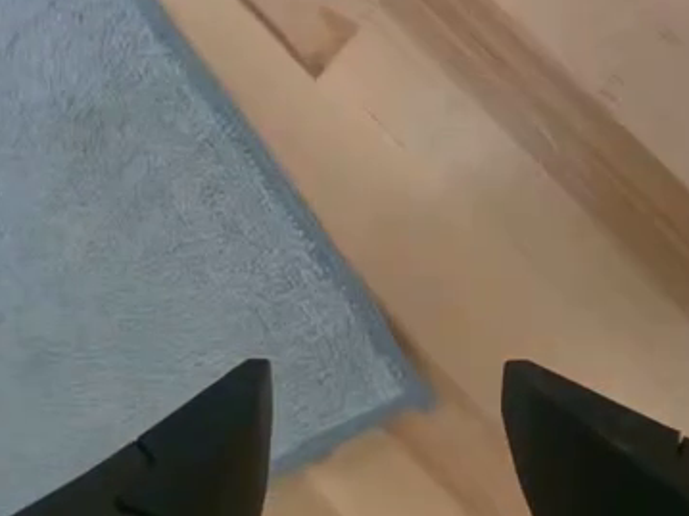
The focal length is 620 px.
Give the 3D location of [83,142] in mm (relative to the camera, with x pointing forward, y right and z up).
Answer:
(196, -82, 36)

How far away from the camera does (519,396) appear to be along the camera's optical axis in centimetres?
10.2

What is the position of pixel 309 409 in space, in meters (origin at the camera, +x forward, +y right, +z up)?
(0.184, -0.010, -0.045)

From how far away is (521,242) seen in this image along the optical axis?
155 millimetres

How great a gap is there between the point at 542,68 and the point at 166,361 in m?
0.14

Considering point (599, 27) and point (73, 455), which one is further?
point (73, 455)

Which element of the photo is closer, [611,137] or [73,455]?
[611,137]

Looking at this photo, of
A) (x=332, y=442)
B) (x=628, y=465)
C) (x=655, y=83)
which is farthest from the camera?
(x=332, y=442)

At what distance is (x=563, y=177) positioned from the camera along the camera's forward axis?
14.9cm

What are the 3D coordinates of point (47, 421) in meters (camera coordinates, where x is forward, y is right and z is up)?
(0.223, -0.108, -0.059)

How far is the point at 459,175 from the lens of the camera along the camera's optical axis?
15.8 centimetres

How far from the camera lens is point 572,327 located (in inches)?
6.04

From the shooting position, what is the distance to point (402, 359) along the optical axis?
171 mm

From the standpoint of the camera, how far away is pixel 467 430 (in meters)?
0.17

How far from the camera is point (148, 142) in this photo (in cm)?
18.7

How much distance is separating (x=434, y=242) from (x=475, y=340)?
0.03 meters

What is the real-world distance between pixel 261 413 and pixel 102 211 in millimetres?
131

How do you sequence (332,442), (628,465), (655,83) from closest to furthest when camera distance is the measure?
1. (628,465)
2. (655,83)
3. (332,442)

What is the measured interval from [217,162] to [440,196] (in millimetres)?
65

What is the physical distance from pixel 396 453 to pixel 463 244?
0.06m

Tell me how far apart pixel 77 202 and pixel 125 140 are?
0.092 feet

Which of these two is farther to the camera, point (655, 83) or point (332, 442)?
point (332, 442)

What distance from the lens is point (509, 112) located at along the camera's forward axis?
0.495ft
